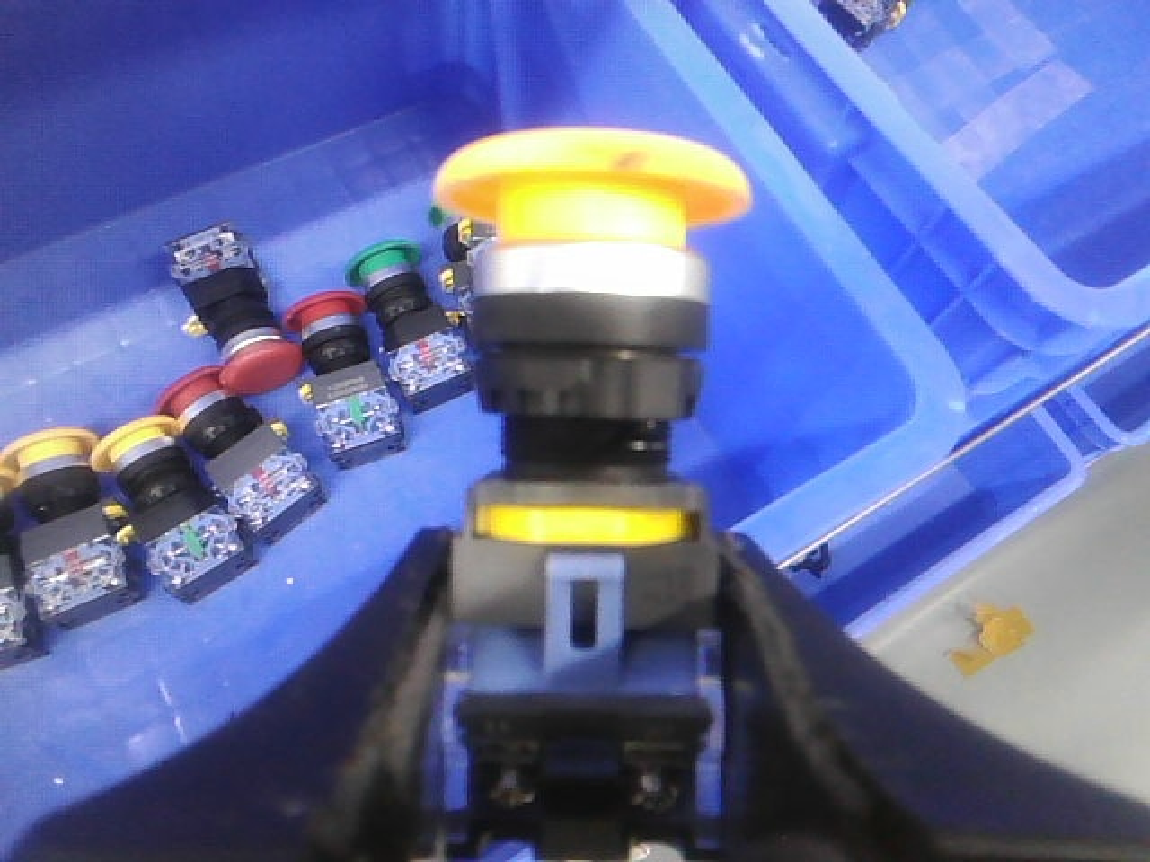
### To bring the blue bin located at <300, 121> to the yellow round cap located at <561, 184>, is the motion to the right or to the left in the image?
right

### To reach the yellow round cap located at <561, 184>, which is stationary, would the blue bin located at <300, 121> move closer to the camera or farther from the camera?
closer

